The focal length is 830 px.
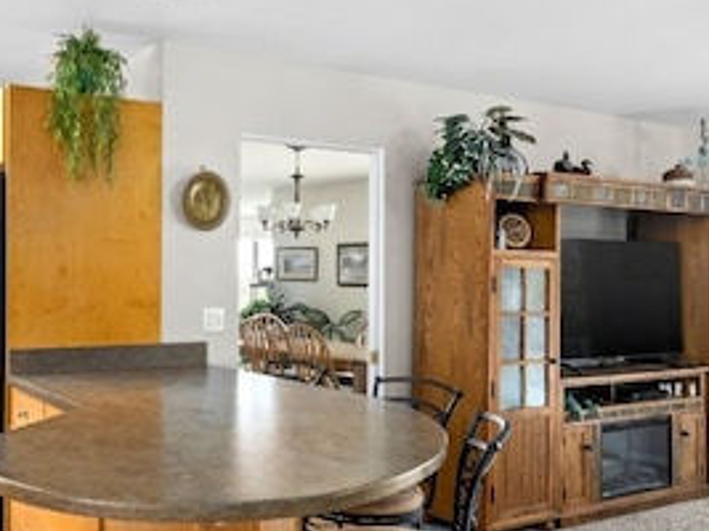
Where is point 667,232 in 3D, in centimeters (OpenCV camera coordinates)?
(193, -20, 574)

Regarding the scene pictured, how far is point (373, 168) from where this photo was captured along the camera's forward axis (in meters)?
4.66

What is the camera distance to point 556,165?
502 centimetres

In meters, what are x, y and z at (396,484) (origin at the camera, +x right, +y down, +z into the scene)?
(0.07, 0.43, 1.63)

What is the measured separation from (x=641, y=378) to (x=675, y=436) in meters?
0.48

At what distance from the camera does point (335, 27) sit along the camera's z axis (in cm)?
369

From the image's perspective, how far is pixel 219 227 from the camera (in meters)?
3.85

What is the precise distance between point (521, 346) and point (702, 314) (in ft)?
5.31

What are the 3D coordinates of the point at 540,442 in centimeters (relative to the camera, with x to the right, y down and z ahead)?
(94, 94, 458)

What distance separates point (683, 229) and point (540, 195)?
4.79 feet

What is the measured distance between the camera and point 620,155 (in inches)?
231

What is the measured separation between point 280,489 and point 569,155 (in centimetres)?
445

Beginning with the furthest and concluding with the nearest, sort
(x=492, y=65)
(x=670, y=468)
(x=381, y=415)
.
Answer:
(x=670, y=468) → (x=492, y=65) → (x=381, y=415)

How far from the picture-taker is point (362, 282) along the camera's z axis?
29.1 ft

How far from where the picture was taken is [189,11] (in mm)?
3373

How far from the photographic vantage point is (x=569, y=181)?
15.6 feet

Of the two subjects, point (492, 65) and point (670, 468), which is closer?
point (492, 65)

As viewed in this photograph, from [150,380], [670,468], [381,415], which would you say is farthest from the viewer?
[670,468]

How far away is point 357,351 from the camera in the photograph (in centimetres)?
648

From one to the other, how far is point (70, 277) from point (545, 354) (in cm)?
259

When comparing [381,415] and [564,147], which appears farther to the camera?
[564,147]

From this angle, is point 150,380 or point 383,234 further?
point 383,234

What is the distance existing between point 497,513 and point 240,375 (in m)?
1.78
